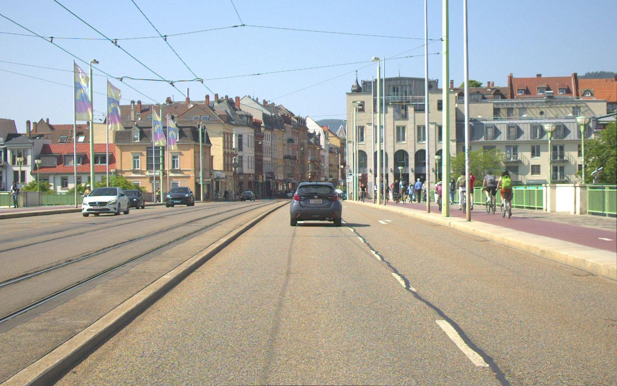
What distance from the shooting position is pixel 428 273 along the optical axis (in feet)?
58.4

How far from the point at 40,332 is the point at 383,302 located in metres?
4.77

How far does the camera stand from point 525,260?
20877mm

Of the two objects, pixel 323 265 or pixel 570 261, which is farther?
pixel 570 261

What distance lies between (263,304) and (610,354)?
15.6 ft

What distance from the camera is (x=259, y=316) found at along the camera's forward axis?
1201cm

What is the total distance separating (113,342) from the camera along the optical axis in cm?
999

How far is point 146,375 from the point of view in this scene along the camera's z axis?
27.5 feet

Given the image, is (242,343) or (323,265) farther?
(323,265)

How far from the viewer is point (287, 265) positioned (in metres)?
18.8

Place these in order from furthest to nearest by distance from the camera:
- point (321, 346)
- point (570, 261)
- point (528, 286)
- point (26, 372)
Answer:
point (570, 261)
point (528, 286)
point (321, 346)
point (26, 372)

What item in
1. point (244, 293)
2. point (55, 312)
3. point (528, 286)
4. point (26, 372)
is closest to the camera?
point (26, 372)

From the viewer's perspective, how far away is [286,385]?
26.6ft

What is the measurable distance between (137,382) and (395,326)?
385 cm

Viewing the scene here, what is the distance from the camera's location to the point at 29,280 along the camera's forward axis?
15.5 meters

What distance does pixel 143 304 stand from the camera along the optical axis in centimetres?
1218

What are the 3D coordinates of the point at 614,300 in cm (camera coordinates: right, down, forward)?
(391, 140, 1399)

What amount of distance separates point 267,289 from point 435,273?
394 cm

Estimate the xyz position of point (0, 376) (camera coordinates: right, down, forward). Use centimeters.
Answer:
(-221, 135, 796)

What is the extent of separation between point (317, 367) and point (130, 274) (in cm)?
793

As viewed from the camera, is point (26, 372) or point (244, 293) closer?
point (26, 372)

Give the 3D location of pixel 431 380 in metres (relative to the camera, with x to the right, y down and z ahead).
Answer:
(0.95, 1.45, 8.40)

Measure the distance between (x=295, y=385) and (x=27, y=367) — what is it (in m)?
2.01
